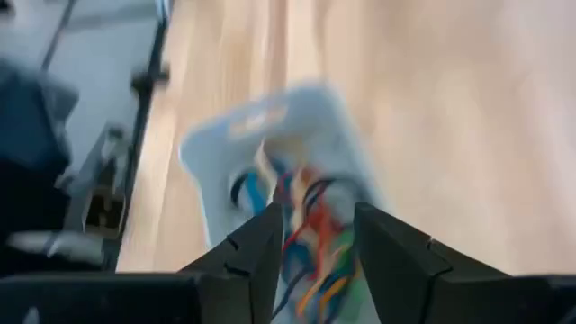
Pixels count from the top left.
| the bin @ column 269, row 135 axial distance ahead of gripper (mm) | 179 |
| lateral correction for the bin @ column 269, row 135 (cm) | 3.0 left |
